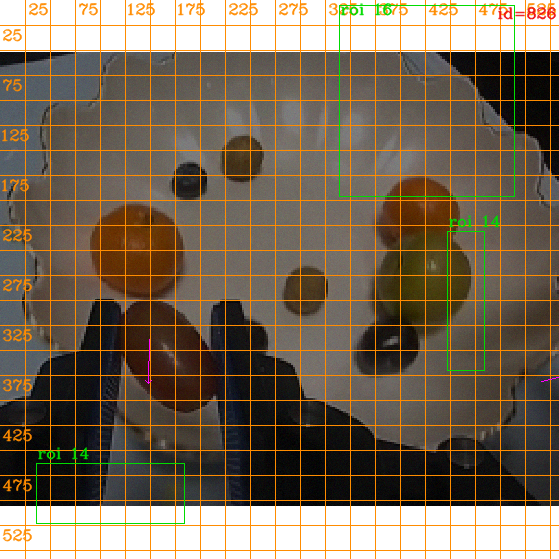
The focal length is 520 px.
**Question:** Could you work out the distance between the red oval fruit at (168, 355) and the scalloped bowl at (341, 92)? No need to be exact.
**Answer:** approximately 27 cm

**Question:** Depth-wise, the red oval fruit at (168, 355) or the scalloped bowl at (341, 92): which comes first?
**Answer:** the red oval fruit

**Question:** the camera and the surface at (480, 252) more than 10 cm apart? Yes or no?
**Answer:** yes

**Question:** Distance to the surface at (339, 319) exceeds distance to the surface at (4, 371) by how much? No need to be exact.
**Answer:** approximately 4 cm

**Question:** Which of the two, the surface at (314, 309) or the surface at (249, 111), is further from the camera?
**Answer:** the surface at (249, 111)

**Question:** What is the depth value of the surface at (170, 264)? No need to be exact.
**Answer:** approximately 25 cm

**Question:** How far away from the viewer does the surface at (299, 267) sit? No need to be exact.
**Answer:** approximately 29 cm

